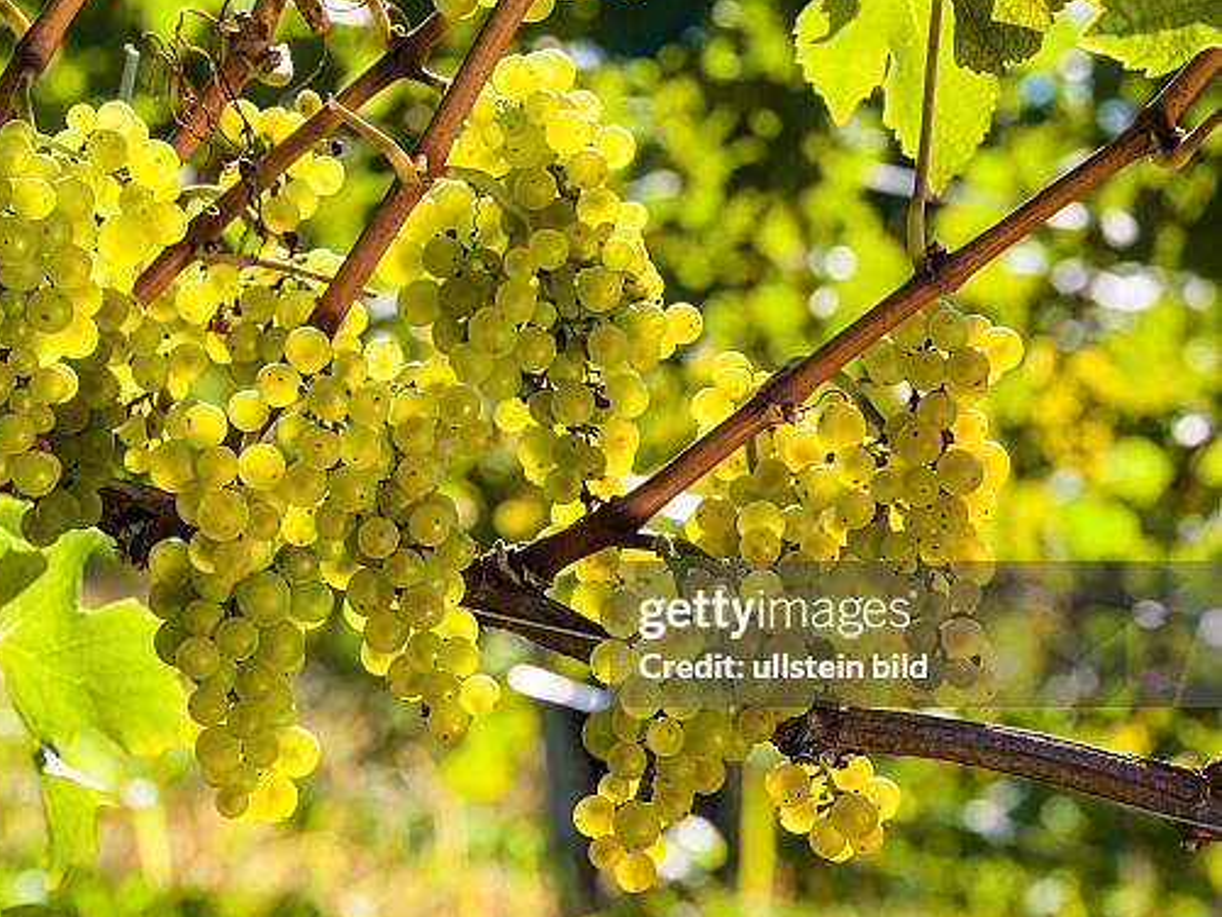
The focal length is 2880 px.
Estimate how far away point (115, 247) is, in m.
0.831
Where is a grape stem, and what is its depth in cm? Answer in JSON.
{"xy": [289, 154], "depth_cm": 86.4}
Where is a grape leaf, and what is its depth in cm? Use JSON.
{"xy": [84, 659], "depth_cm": 109.9}
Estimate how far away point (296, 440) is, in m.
0.819
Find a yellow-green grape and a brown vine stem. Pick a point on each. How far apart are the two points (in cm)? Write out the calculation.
Yellow-green grape: pixel (540, 276), depth ≈ 86.0 cm
Brown vine stem: pixel (874, 325), depth ≈ 84.3 cm
Offset across the image ≈ 9.8 cm
Depth offset = 86.0 − 84.3 = 1.7 cm
Total distance = √(offset across the image² + depth offset²) = √(9.8² + 1.7²) = 9.9 cm
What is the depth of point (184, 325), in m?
0.905
